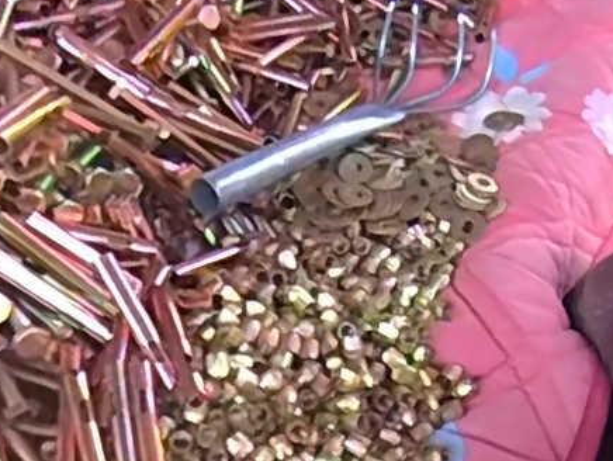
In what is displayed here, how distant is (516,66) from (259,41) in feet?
0.755

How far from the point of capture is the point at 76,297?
483mm

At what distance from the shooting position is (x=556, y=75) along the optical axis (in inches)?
26.63

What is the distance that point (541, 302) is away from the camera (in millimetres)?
488

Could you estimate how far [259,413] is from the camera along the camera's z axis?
443 mm

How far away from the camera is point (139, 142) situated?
58.6 cm

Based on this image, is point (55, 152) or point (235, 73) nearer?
point (55, 152)

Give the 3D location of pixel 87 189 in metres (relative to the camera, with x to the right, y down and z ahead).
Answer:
(-0.131, -0.023, 0.537)

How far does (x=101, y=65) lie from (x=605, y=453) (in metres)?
0.446

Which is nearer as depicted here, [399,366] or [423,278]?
[399,366]

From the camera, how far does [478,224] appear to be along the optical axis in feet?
1.823

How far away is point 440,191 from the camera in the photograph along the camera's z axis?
0.583 meters

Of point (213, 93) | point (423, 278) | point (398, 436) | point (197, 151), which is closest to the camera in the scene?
point (398, 436)

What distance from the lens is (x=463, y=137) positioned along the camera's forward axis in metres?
0.654

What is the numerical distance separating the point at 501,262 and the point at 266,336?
0.161 meters

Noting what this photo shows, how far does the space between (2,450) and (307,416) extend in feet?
0.526

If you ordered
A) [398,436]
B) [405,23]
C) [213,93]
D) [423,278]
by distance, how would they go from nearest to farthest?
[398,436] → [423,278] → [213,93] → [405,23]

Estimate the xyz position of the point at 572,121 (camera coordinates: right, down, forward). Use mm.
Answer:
(220, -91, 633)

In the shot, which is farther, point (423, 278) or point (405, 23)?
point (405, 23)

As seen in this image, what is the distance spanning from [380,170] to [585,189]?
161mm

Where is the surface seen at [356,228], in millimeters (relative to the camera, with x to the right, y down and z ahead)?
(38, -1, 571)

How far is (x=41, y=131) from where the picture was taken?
522 mm

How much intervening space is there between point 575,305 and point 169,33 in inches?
14.70
